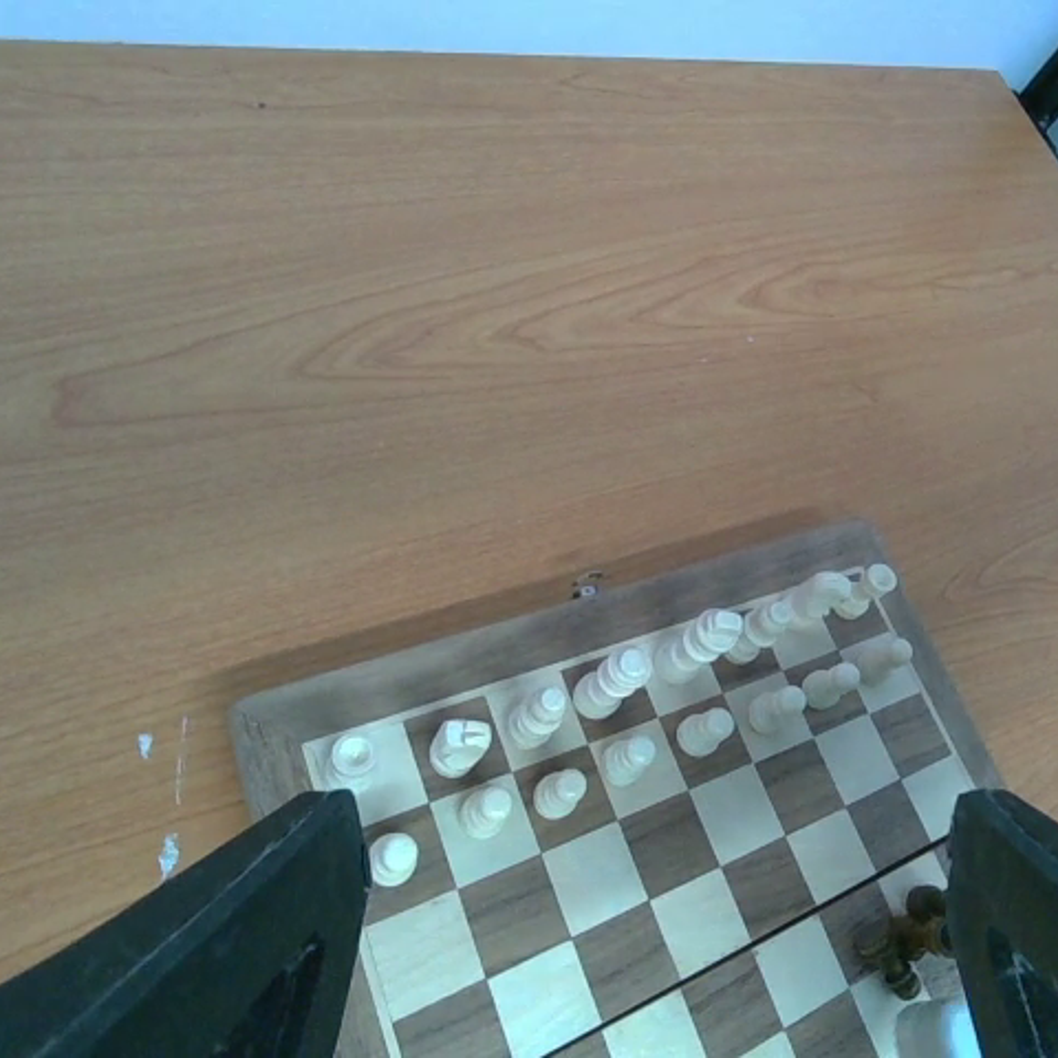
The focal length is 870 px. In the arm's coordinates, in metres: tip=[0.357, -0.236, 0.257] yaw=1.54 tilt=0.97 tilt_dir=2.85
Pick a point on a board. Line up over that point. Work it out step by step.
Board: pixel (534, 935)
Going straight down, the gripper lands at: (413, 938)
Error right in the picture ≈ 0.040 m
Error up in the picture ≈ 0.002 m
Picture right, in the arm's axes = (cos(yaw), sin(yaw)) = (cos(1.54), sin(1.54)) = (0.031, 1.000)
Picture up, in the arm's axes = (-sin(yaw), cos(yaw)) = (-1.000, 0.031)
Move = error right × picture right + error up × picture up = 0.040 × (0.031, 1.000) + 0.002 × (-1.000, 0.031) = (-0.001, 0.040) m
New position = tip + move = (0.357, -0.236) + (-0.001, 0.040) = (0.356, -0.196) m
Distance to move = √((-0.001)² + 0.040²) = 0.040 m
Already lined up (within 0.02 m)? 0.040 ≥ 0.02, so no
